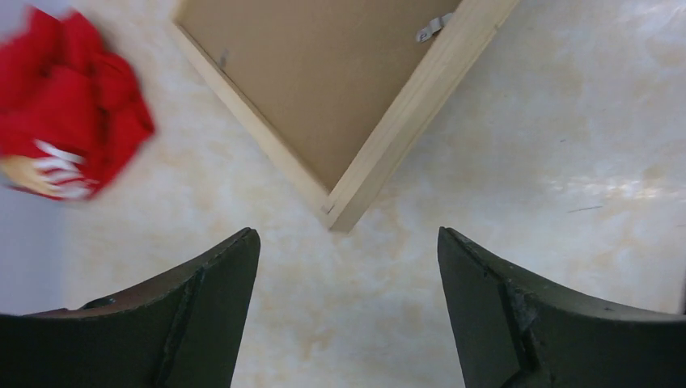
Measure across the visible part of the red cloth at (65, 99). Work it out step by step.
Physical size: about 15.9 cm
Edges: (18, 154), (108, 50)
Size in the image = sqrt((108 - 18)^2 + (154 - 50)^2) = 138 px
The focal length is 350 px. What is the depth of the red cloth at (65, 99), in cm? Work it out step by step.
Distance from the camera = focal length * physical size / size in the image = 350 * 15.9 / 138 = 40.3 cm
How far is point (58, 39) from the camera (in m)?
0.429
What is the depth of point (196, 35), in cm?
33.8
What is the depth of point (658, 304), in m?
0.222
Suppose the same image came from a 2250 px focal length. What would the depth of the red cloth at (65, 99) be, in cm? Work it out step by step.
Distance from the camera = focal length * physical size / size in the image = 2250 * 15.9 / 138 = 259.2 cm
